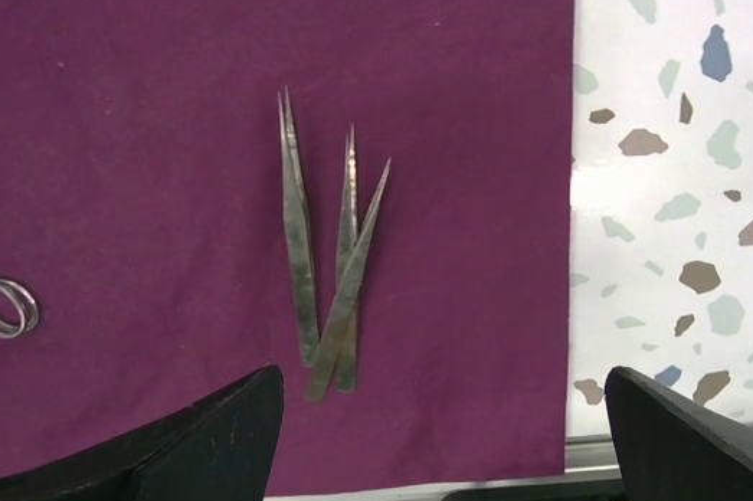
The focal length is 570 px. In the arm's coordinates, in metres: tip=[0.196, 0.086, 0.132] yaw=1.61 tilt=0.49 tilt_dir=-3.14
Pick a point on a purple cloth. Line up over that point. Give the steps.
Purple cloth: pixel (131, 74)
Spot straight below the gripper: (441, 251)
Error right in the picture: about -0.124 m
Error up in the picture: about 0.076 m
Picture right, in the arm's axes = (cos(yaw), sin(yaw)) = (cos(1.61), sin(1.61)) = (-0.039, 0.999)
Picture up, in the arm's axes = (-sin(yaw), cos(yaw)) = (-0.999, -0.039)
Move = error right * picture right + error up * picture up = -0.124 * (-0.039, 0.999) + 0.076 * (-0.999, -0.039) = (-0.071, -0.127) m
Goal = tip + move = (0.196, 0.086) + (-0.071, -0.127) = (0.125, -0.041) m
Length of the move = sqrt((-0.071)^2 + (-0.127)^2) = 0.145 m
Lined up before moving (within 0.02 m)? 0.145 >= 0.02, so no
